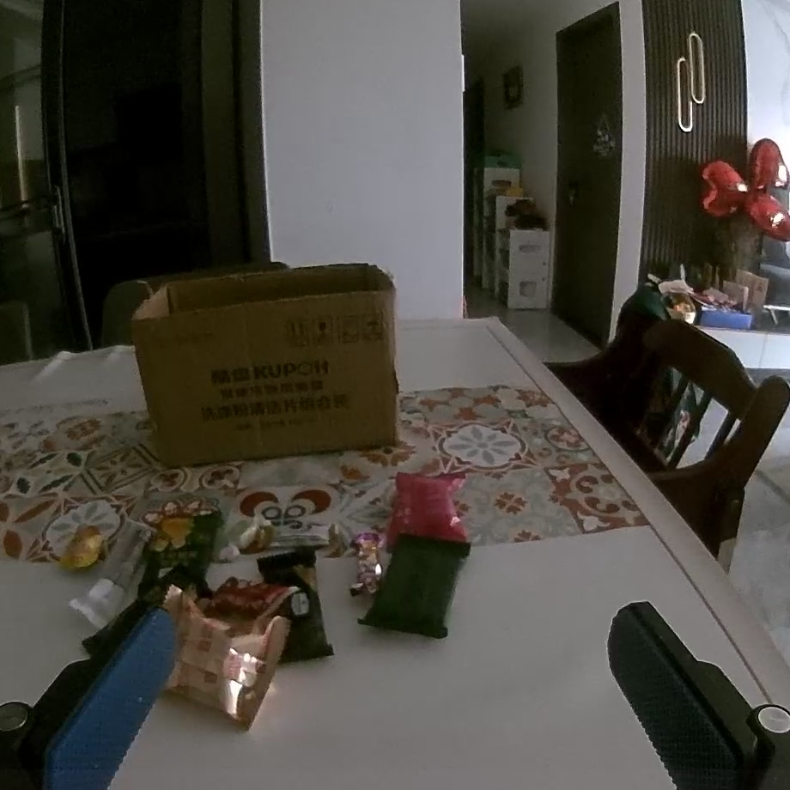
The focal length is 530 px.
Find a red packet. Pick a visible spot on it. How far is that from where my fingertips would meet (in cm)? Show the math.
Where the fingertips would meet: pixel (397, 593), depth ≈ 12.9 cm
Red packet: pixel (426, 507), depth ≈ 38.2 cm
Forward = object depth − fingertip depth = 38.2 − 12.9 = 25.3 cm
Right of the fingertips ≈ 2.3 cm
Down from the fingertips ≈ 0.7 cm
Straight-line distance = √(forward² + right² + down²) = √(25.3² + 2.3² + 0.7²) = 25.4 cm
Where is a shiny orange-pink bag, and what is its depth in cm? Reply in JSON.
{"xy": [227, 655], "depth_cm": 24.9}
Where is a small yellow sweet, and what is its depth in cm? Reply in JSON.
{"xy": [82, 548], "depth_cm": 34.2}
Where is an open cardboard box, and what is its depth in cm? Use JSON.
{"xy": [270, 372], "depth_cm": 43.8}
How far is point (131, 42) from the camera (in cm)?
121.0
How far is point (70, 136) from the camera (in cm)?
130.9
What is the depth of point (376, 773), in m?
0.222
